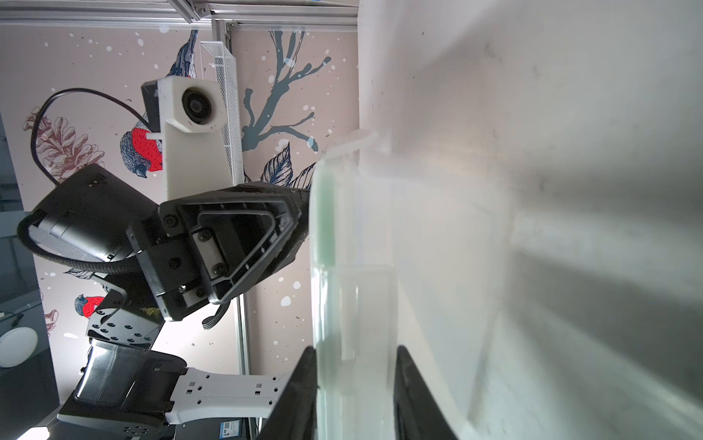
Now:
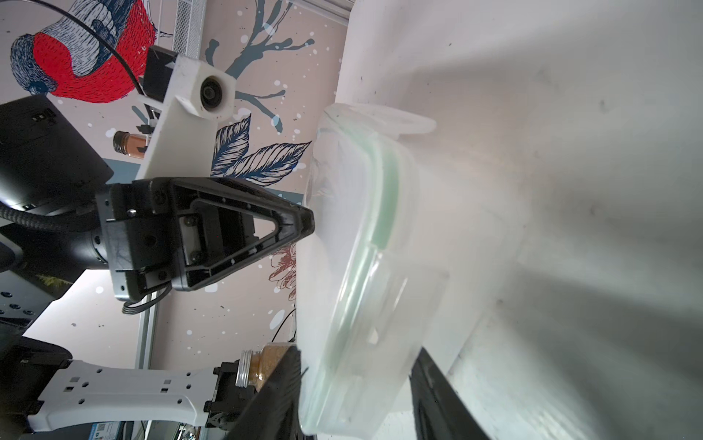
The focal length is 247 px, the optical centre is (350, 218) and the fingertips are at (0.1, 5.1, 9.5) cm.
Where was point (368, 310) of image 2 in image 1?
[333, 322]
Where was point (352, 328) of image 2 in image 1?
[325, 339]
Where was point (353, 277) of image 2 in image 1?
[316, 295]
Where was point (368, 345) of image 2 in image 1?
[344, 353]
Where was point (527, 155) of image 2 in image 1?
[489, 136]
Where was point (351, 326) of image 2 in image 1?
[324, 338]
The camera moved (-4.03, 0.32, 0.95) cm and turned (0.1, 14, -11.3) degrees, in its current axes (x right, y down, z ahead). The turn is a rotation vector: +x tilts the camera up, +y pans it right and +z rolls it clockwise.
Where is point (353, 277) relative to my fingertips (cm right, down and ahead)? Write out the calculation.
Same point in image 1: (316, 295)
Lens distortion: small
Corrected for the turn = (316, 295) rotated by (-0.1, -14, 11.3) degrees = (235, 286)
Parallax in x = 235 - 353 = -118 px
Pixels from centre = 235 - 350 = -115 px
Depth = (focal length * move right - pixels from centre * move ahead) / parallax = (247 * (-4.03) - (-115) * 0.95) / (-118) = (-995.41 - (-109.25)) / (-118) = -886.16 / (-118) = 7.5 cm
Right of the camera = (x - centre x) * depth / focal length = (353 - 350) * 7.5 / 247 = 0.1 cm
Down from the camera = (y - centre y) * depth / focal length = (277 - 218) * 7.5 / 247 = 1.8 cm
Offset = (right, down, depth) - fingertips = (0.1, 1.8, 7.5) - (0.1, 5.1, 9.5) = (0.0, -3.3, -2.0) cm
Between the fingers? no
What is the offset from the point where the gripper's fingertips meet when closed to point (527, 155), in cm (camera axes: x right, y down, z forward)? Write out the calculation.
Same point in image 1: (489, 136)
Lens distortion: small
Corrected for the turn = (489, 136) rotated by (-0.1, -14, 11.3) degrees = (430, 165)
Parallax in x = 430 - 527 = -97 px
Pixels from centre = 430 - 350 = 80 px
Depth = (focal length * move right - pixels from centre * move ahead) / parallax = (247 * (-4.03) - 80 * 0.95) / (-97) = (-995.41 - 76) / (-97) = -1071.41 / (-97) = 11.0 cm
Right of the camera ≈ 7.9 cm
Down from the camera ≈ -2.6 cm
Offset = (right, down, depth) - fingertips = (7.9, -2.6, 11.0) - (0.1, 5.1, 9.5) = (7.8, -7.7, 1.5) cm
Between the fingers? no
